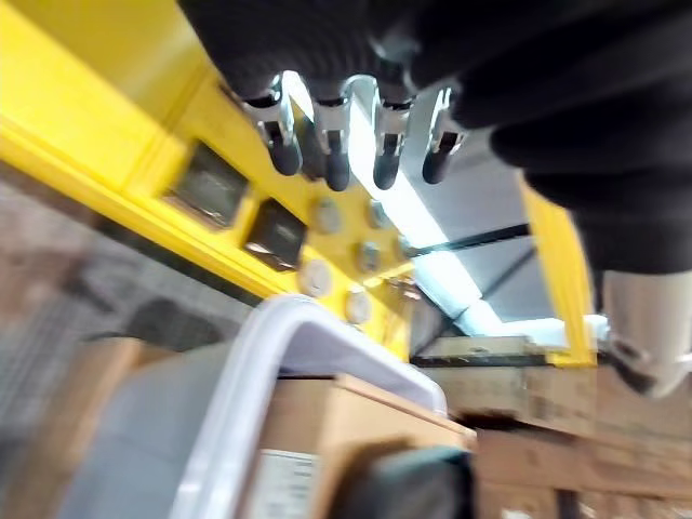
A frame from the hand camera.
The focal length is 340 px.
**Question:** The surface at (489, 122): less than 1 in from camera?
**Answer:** No

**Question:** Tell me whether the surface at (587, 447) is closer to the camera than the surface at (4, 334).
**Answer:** No

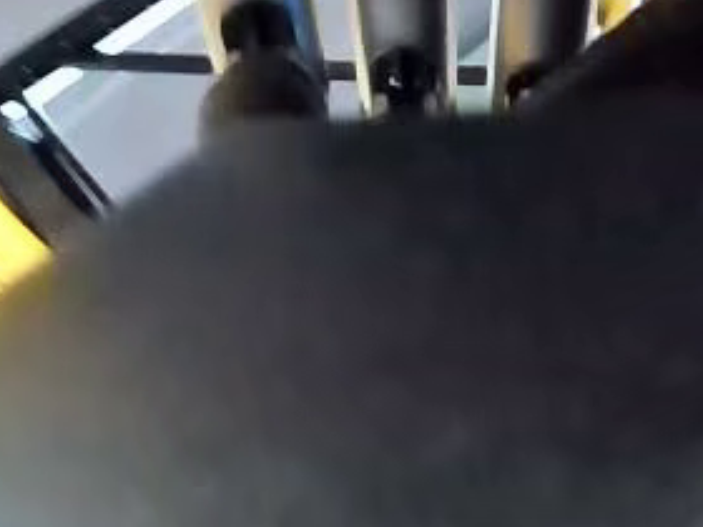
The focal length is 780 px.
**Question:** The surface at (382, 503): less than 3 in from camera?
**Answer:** No

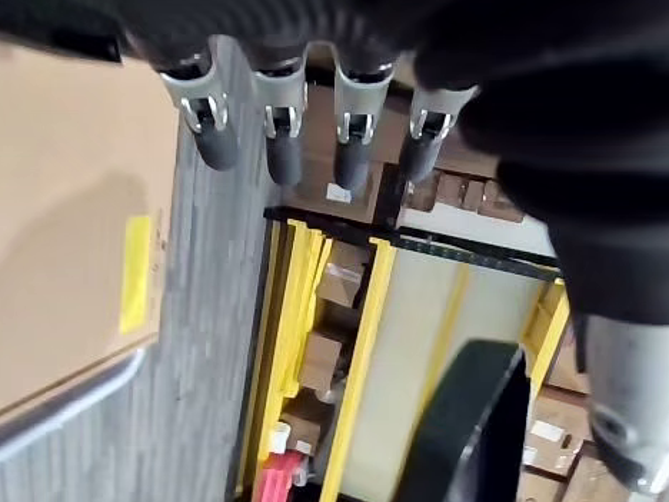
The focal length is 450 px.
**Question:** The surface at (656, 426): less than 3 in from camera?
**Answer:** No

